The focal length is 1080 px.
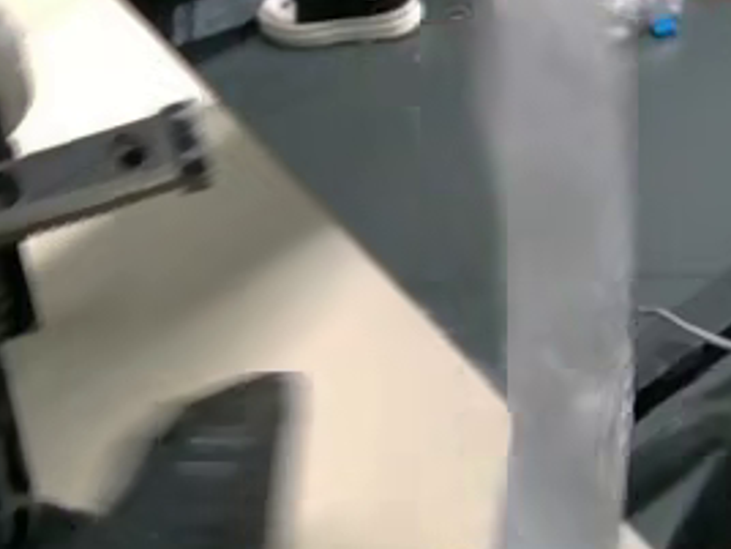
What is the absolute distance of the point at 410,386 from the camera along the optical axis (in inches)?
8.89

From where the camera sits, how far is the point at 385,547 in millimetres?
197

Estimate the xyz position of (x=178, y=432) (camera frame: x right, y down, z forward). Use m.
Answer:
(-0.015, 0.013, 0.086)

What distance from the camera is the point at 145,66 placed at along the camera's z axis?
35.3cm

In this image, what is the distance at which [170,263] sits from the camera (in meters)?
0.279

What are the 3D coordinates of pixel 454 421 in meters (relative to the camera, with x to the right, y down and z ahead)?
(0.018, 0.030, 0.215)

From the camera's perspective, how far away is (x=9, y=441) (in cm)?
19.0

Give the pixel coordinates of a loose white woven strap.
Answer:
[560, 219]

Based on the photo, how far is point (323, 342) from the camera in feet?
0.798

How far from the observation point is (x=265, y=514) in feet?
0.257

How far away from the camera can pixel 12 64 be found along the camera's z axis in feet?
0.679
